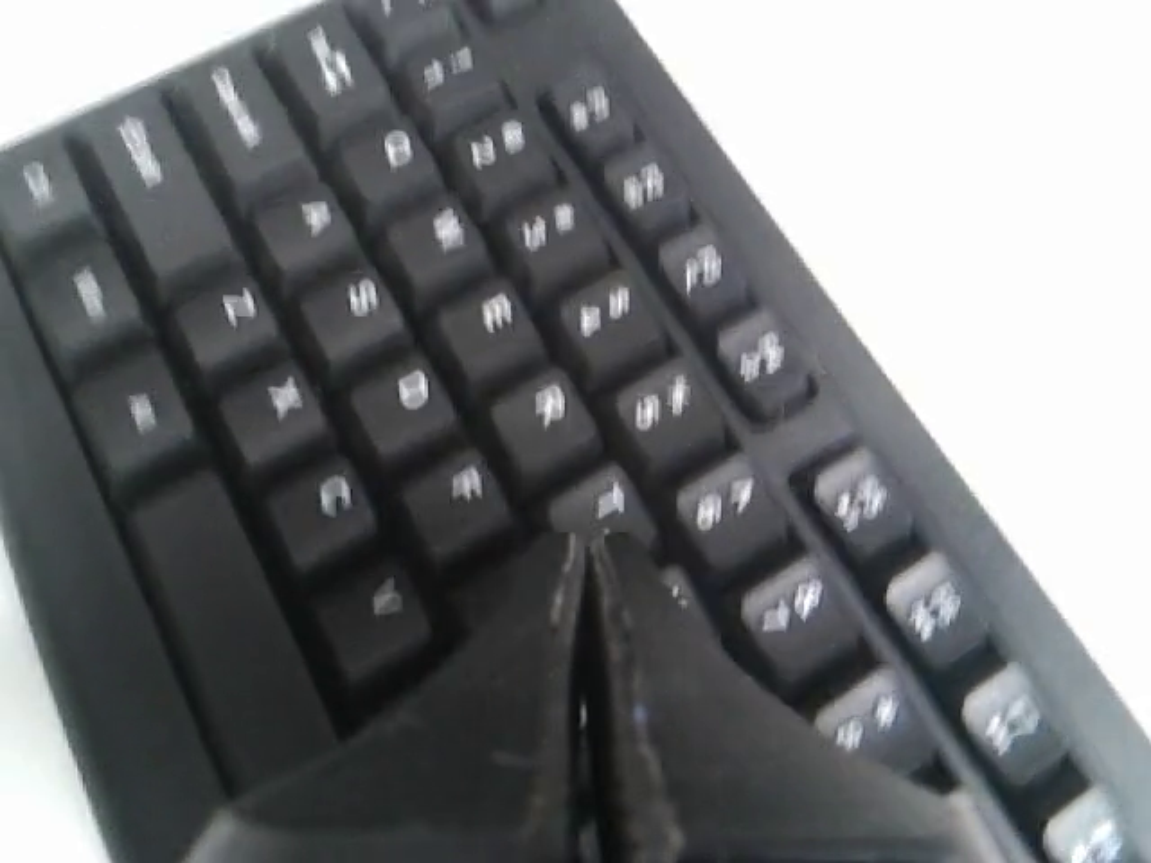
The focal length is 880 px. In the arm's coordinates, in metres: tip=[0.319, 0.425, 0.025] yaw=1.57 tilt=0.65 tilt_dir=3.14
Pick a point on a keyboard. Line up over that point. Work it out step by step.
Keyboard: pixel (401, 292)
Where the gripper would land: (581, 646)
Gap right in the picture ~ -0.032 m
Gap up in the picture ~ 0.060 m
Picture right, in the arm's axes = (cos(yaw), sin(yaw)) = (cos(1.57), sin(1.57)) = (0.001, 1.000)
Picture up, in the arm's axes = (-sin(yaw), cos(yaw)) = (-1.000, 0.001)
Move = gap right * picture right + gap up * picture up = -0.032 * (0.001, 1.000) + 0.060 * (-1.000, 0.001) = (-0.060, -0.032) m
Target = tip + move = (0.319, 0.425) + (-0.060, -0.032) = (0.259, 0.393) m
Distance to move = sqrt((-0.060)**2 + (-0.032)**2) = 0.068 m
Lined up to begin with (within 0.02 m)? 0.068 >= 0.02, so no
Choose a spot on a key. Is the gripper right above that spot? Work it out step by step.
Key: pixel (261, 711)
Where the gripper would land: (581, 646)
Gap right in the picture ~ -0.048 m
Gap up in the picture ~ -0.010 m
Picture right, in the arm's axes = (cos(yaw), sin(yaw)) = (cos(1.57), sin(1.57)) = (0.001, 1.000)
Picture up, in the arm's axes = (-sin(yaw), cos(yaw)) = (-1.000, 0.001)
Move = gap right * picture right + gap up * picture up = -0.048 * (0.001, 1.000) + (-0.010) * (-1.000, 0.001) = (0.010, -0.048) m
Target = tip + move = (0.319, 0.425) + (0.010, -0.048) = (0.329, 0.377) m
Distance to move = sqrt(0.010**2 + (-0.048)**2) = 0.049 m
Lined up (within 0.02 m)? 0.049 >= 0.02, so no
